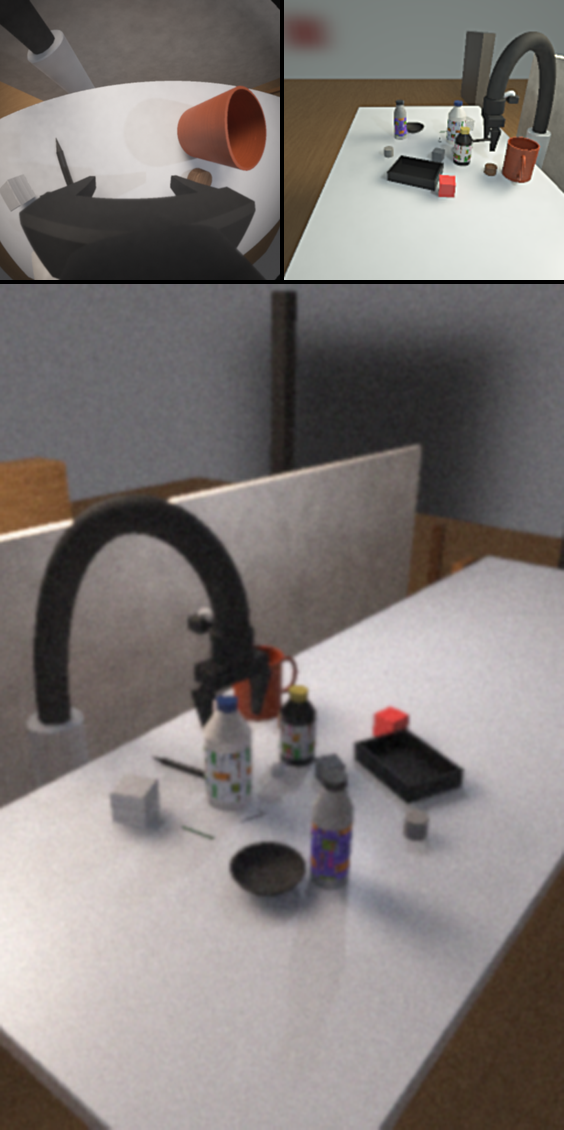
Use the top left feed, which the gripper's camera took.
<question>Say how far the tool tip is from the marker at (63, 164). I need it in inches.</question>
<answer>4.3 inches away.</answer>
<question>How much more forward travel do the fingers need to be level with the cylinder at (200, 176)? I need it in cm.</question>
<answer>I'd say 1.6 centimeters.</answer>
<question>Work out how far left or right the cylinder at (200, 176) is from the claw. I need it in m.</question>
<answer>Looks like 0.103 meters right.</answer>
